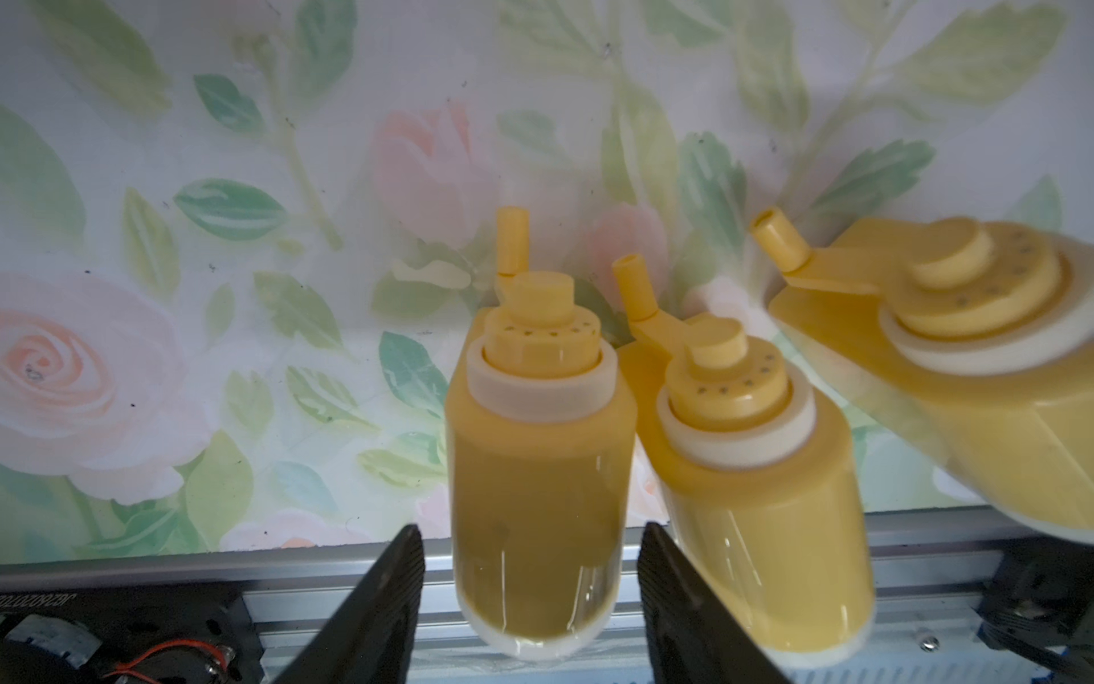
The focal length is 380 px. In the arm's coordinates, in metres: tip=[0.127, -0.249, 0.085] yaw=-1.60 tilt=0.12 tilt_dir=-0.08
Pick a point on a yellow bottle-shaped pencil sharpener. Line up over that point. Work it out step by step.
Yellow bottle-shaped pencil sharpener: at (746, 438)
Going straight down, the gripper lands at: (536, 548)
Error right in the picture: about 0.046 m
Error up in the picture: about 0.031 m
Picture right, in the arm's axes = (cos(yaw), sin(yaw)) = (cos(-1.60), sin(-1.60)) = (-0.029, -1.000)
Picture up, in the arm's axes = (-sin(yaw), cos(yaw)) = (1.000, -0.029)
Move = error right * picture right + error up * picture up = 0.046 * (-0.029, -1.000) + 0.031 * (1.000, -0.029) = (0.030, -0.047) m
New position = tip + move = (0.127, -0.249) + (0.030, -0.047) = (0.157, -0.296) m
Length of the move = sqrt(0.030^2 + (-0.047)^2) = 0.056 m
Lined up already (within 0.02 m)? 0.056 >= 0.02, so no
